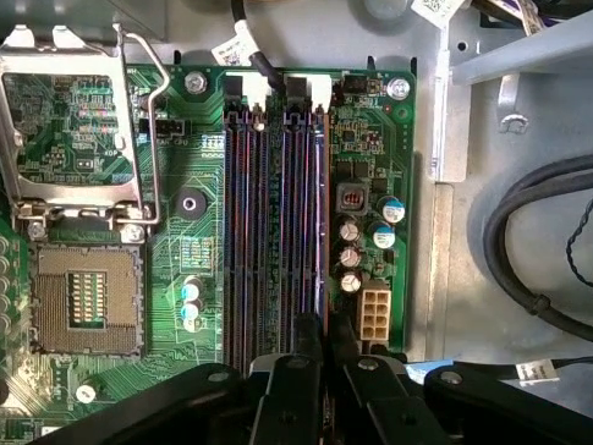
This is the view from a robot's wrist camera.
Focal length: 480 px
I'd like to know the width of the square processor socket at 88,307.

4.0 cm

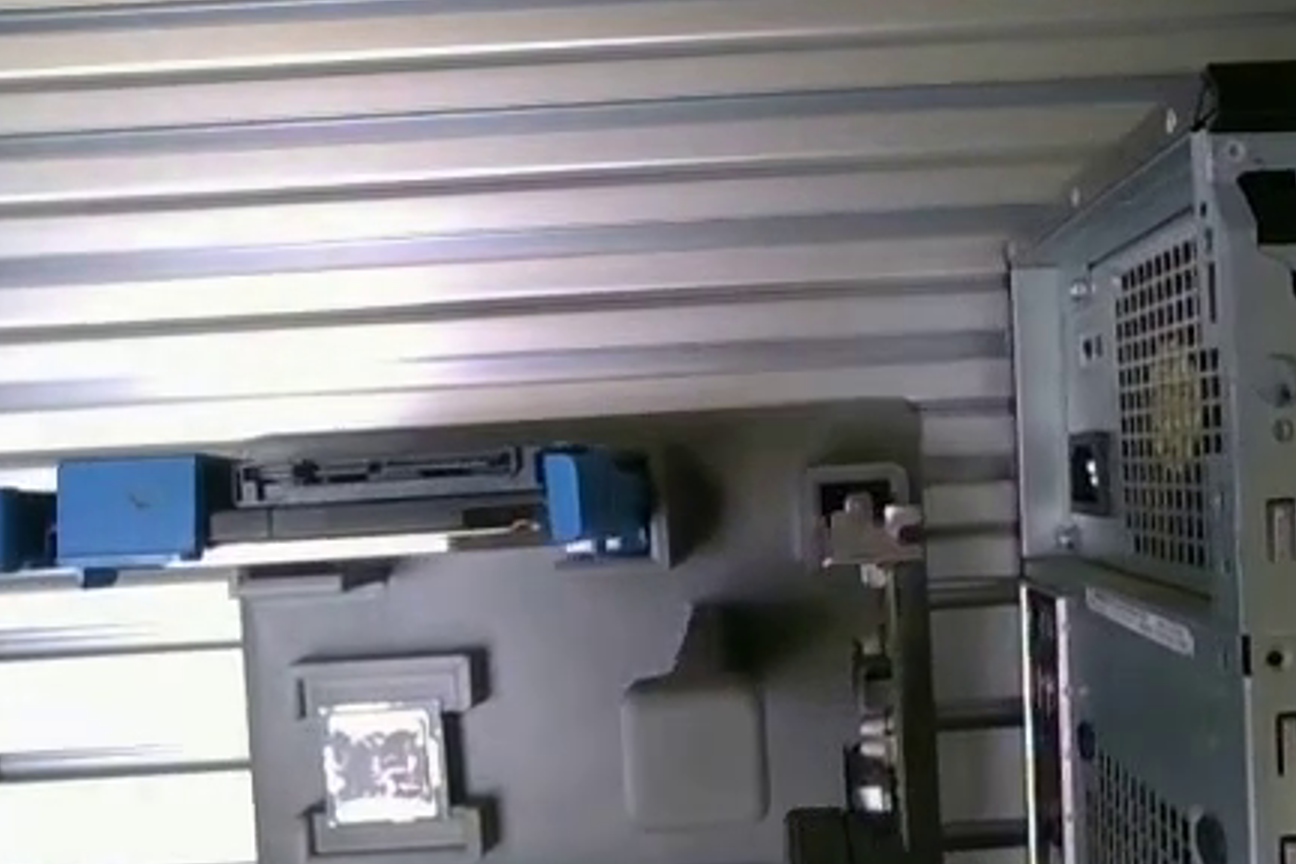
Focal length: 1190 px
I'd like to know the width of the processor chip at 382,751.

3.7 cm

